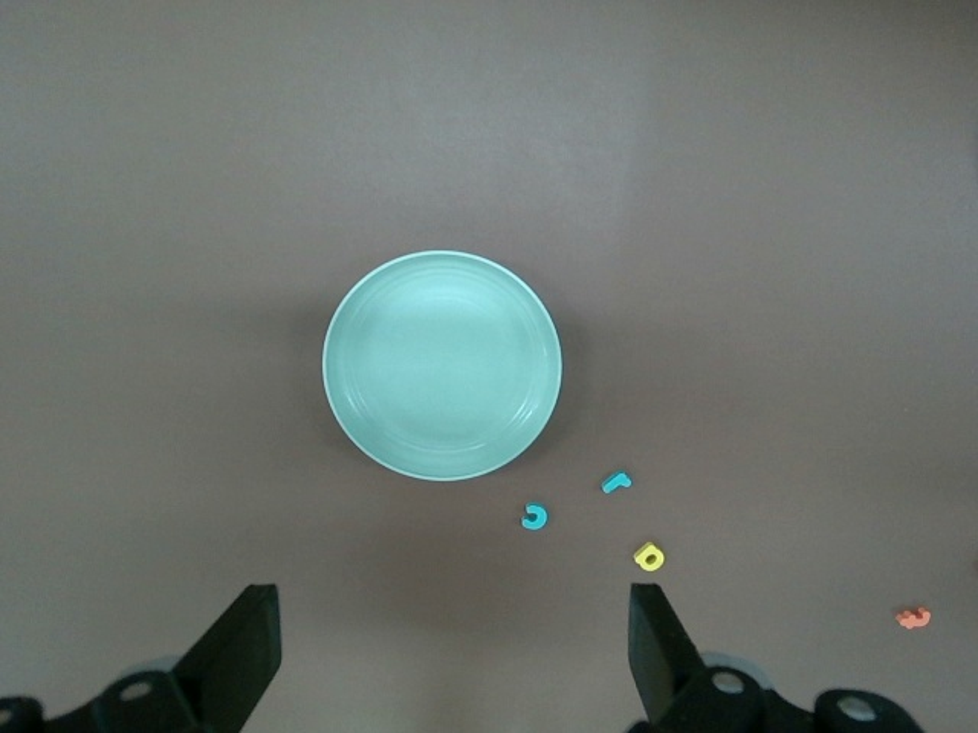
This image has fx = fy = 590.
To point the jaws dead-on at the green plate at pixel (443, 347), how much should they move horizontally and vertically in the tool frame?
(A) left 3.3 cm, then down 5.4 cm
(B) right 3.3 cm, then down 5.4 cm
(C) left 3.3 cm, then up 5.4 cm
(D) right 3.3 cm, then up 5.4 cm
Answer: C
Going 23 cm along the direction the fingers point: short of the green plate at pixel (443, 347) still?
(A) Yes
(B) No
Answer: A
